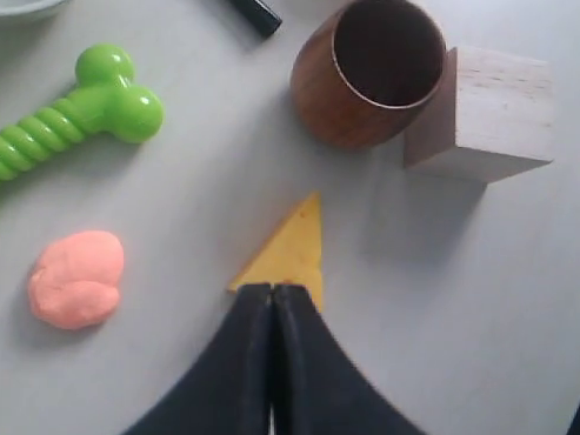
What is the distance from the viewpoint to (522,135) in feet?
1.06

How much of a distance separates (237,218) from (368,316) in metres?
0.10

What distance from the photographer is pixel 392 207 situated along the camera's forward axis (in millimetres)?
365

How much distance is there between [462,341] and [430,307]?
2.8 centimetres

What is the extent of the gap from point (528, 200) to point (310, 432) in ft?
1.18

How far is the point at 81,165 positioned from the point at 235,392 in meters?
0.27

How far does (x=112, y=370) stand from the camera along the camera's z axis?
30.7cm

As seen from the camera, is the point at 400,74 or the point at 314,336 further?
the point at 400,74

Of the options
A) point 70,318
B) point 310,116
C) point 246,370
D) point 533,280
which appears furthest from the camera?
point 533,280

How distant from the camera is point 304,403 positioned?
0.08 metres

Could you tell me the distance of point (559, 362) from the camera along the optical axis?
1.242 ft

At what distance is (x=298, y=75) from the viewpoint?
0.33 m

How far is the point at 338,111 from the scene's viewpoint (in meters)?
0.31

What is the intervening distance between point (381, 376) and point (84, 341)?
16.7cm

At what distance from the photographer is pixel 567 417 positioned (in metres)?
0.37

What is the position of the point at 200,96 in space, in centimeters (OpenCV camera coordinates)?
(-5.4, -7.3, 34.3)

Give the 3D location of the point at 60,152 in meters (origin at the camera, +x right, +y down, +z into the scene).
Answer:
(-0.127, -0.036, 0.316)

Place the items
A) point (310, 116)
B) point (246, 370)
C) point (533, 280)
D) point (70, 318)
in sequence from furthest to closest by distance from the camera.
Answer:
point (533, 280) → point (310, 116) → point (70, 318) → point (246, 370)

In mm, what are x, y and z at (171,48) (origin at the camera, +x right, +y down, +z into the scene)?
(-72, -102, 343)

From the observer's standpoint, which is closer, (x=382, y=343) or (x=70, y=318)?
(x=70, y=318)

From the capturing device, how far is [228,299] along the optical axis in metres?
0.33

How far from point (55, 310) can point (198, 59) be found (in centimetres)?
16.5

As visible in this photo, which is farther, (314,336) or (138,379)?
(138,379)
